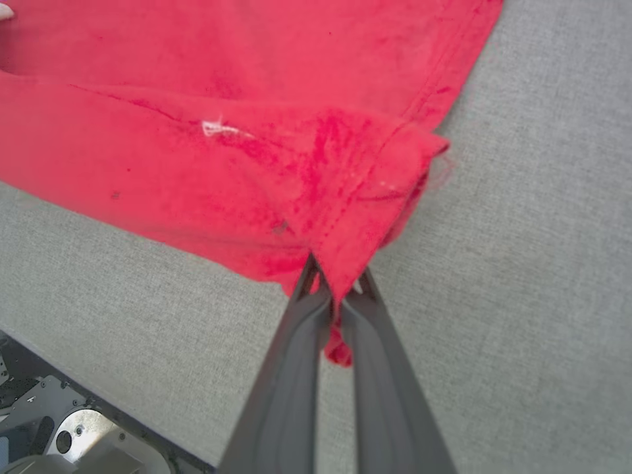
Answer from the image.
**what depth is the surface at (207, 204) at
(in metres) Tell me briefly.**
Measured from the camera, the surface at (207, 204) is 0.182 m away.

**what depth is the surface at (233, 390) at
(in metres) Tell me briefly.**
Measured from the camera, the surface at (233, 390) is 0.181 m away.

**what depth is the surface at (91, 338) at
(in metres) Tell me briefly.**
Measured from the camera, the surface at (91, 338) is 0.210 m away.

**what depth is the surface at (601, 54) at
(in metres) Tell me briefly.**
Measured from the camera, the surface at (601, 54) is 0.168 m away.

**what depth is the surface at (629, 22) at
(in metres) Tell me briefly.**
Measured from the camera, the surface at (629, 22) is 0.170 m away.

